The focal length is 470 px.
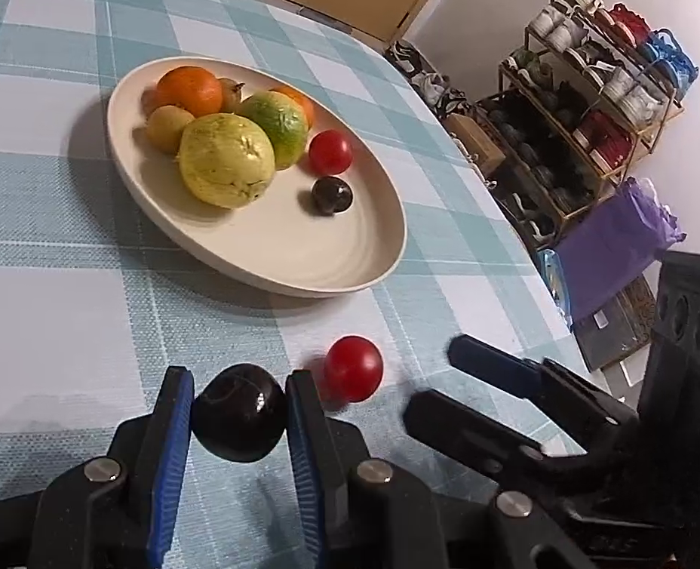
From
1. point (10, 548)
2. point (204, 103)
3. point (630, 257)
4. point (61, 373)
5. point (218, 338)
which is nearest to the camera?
point (10, 548)

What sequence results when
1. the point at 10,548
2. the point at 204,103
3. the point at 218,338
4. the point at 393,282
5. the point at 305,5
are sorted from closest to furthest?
the point at 10,548 → the point at 218,338 → the point at 204,103 → the point at 393,282 → the point at 305,5

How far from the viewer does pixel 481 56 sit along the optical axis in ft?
7.465

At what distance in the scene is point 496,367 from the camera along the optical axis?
11.17 inches

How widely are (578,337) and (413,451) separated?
1722 millimetres

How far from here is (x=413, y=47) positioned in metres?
2.604

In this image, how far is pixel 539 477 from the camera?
0.167m

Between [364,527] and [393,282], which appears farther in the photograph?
[393,282]

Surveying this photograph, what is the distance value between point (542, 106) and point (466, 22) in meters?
1.011

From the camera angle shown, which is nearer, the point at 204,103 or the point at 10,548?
the point at 10,548

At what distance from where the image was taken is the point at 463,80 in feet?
7.792

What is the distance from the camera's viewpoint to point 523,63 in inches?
68.14

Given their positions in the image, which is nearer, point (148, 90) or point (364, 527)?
point (364, 527)

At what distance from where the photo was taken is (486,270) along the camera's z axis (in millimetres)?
427

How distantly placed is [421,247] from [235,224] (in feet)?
0.558

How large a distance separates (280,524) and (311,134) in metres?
0.282

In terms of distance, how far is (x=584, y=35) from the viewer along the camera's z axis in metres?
1.534

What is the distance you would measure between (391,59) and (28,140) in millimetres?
2474

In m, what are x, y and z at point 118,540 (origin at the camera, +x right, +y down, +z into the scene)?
(-0.035, 0.043, 0.060)

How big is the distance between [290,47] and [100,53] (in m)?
0.251

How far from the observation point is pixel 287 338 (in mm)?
239

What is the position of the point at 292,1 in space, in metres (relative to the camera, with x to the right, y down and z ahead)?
(-0.245, -1.559, 2.224)

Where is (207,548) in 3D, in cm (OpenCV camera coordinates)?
(-5.0, 10.4, 15.4)
